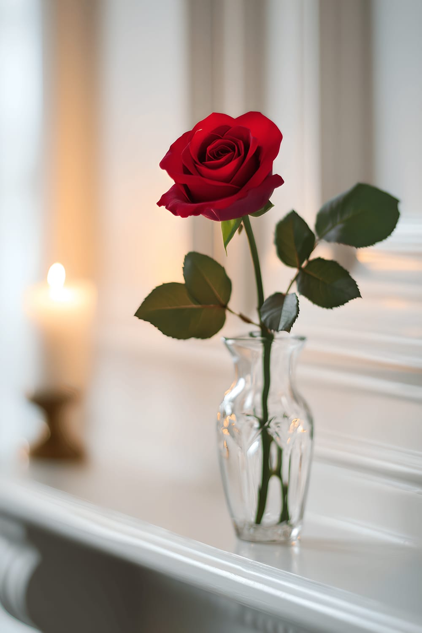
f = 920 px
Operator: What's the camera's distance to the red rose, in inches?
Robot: 23.0 inches
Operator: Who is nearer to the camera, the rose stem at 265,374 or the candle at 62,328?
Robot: the rose stem
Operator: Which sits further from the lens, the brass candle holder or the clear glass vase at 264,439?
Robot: the brass candle holder
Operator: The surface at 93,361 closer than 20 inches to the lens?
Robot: no
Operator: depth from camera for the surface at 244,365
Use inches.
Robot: 26.5 inches
